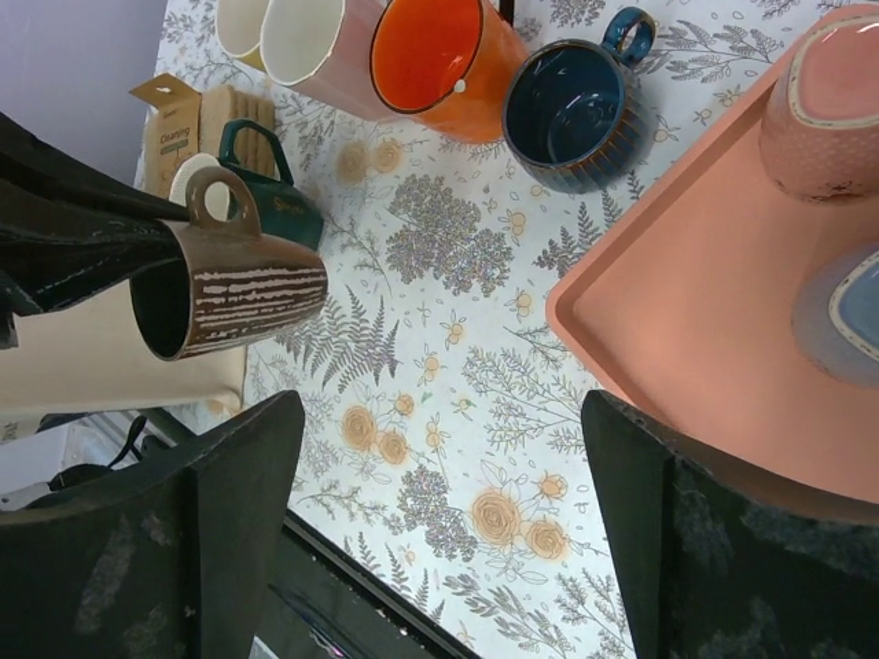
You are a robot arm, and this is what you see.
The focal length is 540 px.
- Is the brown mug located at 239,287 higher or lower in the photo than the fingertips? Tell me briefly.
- In the photo, the brown mug located at 239,287 appears higher than the fingertips.
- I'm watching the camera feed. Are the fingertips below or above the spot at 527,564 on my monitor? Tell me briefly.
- In the frame, the fingertips are above the spot at 527,564.
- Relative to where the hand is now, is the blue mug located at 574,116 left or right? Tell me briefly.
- Right, no doubt.
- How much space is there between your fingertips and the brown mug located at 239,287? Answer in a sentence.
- The brown mug located at 239,287 is 5.8 in away.
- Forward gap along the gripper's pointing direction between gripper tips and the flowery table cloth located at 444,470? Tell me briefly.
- Estimated 4.4 in.
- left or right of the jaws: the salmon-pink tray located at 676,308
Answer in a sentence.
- The answer is right.
